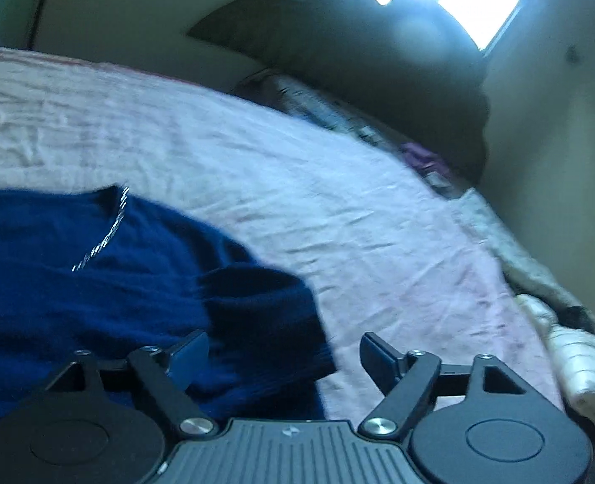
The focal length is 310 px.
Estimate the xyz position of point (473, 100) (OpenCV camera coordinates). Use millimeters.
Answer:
(1084, -886, 1559)

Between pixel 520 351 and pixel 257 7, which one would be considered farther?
pixel 257 7

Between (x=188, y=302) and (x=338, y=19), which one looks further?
(x=338, y=19)

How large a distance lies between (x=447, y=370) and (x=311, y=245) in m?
0.241

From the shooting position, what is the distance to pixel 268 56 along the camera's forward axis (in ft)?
4.000

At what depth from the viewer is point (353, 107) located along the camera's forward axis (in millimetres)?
1491

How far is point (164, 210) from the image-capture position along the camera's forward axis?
0.793ft

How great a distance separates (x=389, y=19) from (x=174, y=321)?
1.592m

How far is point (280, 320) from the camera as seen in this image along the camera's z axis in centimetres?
18.7

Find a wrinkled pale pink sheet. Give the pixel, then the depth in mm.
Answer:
[251,182], 359 mm

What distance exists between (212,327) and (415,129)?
1.785 m

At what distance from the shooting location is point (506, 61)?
4.511 ft

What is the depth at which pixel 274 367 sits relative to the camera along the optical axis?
0.572 feet

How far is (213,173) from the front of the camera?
1.092 ft

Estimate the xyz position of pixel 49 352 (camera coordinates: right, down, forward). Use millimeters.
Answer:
(-131, 57, 119)

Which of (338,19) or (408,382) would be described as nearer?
(408,382)

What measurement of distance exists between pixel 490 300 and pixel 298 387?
499 mm

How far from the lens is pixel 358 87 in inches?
55.92
